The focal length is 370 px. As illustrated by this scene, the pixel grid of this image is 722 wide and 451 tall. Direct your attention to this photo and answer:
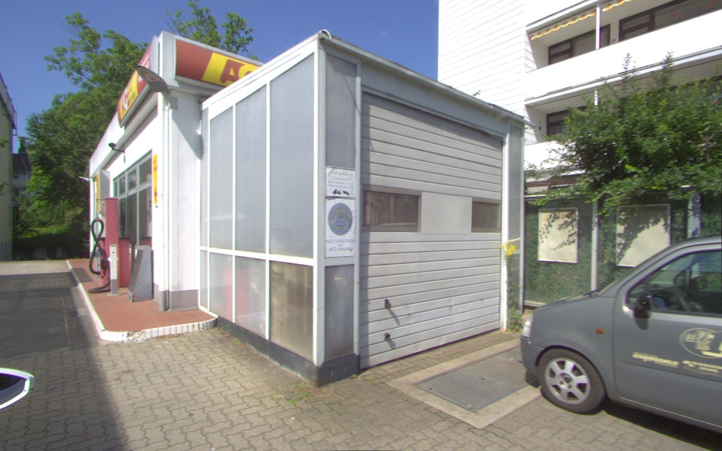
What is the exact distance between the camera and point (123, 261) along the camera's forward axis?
8741 millimetres

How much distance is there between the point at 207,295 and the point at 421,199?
3799 millimetres

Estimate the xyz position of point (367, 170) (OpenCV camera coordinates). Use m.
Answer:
(0.07, -0.67, 4.11)

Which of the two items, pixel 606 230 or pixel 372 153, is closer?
pixel 372 153

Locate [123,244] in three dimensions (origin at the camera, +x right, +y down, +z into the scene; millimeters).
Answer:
(-5620, 282, 8736)

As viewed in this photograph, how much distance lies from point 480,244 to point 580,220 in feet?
6.05

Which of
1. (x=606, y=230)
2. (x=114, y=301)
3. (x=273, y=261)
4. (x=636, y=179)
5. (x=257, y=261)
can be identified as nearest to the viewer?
(x=273, y=261)

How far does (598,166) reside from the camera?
545 cm

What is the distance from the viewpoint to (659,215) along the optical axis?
203 inches

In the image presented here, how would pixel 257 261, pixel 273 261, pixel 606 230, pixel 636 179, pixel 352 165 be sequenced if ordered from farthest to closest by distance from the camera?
pixel 606 230 > pixel 636 179 > pixel 257 261 > pixel 273 261 > pixel 352 165

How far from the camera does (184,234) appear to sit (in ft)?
20.6

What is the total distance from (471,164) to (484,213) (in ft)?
6.00

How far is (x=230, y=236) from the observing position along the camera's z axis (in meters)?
5.38

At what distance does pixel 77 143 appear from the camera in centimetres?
3414

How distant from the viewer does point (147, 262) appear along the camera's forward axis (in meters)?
7.07

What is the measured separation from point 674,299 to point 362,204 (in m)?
2.89

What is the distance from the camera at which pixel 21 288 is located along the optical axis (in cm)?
881

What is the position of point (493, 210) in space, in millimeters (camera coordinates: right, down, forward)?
(2384, -381, 6666)

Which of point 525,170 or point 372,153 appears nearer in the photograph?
point 372,153

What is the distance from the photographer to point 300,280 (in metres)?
3.97

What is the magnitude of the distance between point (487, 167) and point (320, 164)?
3123mm

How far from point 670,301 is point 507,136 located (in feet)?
11.4

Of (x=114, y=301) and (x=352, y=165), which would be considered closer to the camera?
(x=352, y=165)
